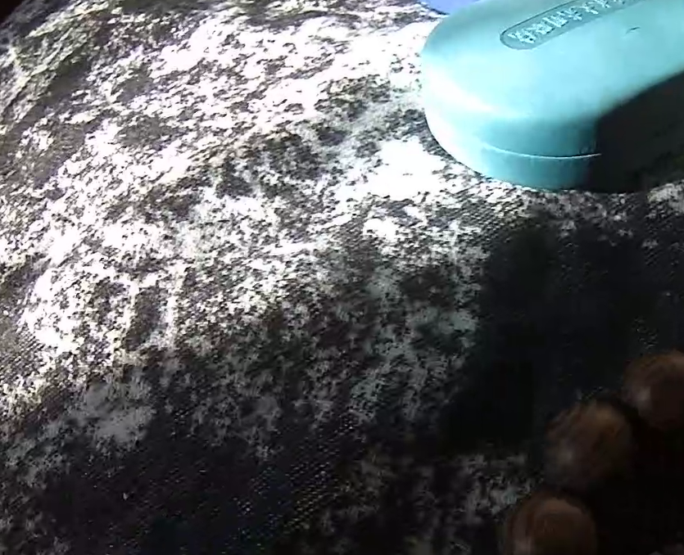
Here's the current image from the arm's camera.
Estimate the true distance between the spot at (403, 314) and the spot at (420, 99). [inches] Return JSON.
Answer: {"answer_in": 3.0}
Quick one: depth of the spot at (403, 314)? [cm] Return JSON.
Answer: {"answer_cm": 13.9}
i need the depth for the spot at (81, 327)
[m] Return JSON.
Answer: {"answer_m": 0.159}
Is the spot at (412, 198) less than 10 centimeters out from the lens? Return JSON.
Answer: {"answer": false}
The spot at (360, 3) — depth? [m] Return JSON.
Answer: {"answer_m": 0.215}
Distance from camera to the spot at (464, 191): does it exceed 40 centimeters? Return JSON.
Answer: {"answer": false}
